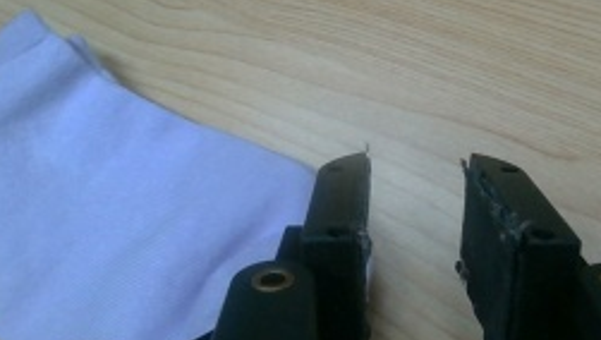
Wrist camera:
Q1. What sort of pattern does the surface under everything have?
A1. It has a light wood-grain pattern with fine streaks running across it.

Q2. Going by depth from the camera, is pixel 386,243 the nearer one relative to pixel 393,104?
A2. Yes.

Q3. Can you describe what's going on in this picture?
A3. A black two-fingered gripper reaches in from the bottom right over a pale wooden surface. A piece of light purple-blue fabric lies on the left, partly behind one of the fingers.

Q4. How much further away from here is the point seen at 75,214 than pixel 305,326?
A4. About 10.9 cm.

Q5. Which is the far one, pixel 472,34 or pixel 295,305?
A5. Pixel 472,34.

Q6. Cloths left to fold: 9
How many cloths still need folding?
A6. There are 9 cloths left to fold.

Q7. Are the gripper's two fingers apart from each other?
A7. Yes, there is an open gap between the two fingers.

Q8. the depth at pixel 269,15?
A8. About 20.4 cm.

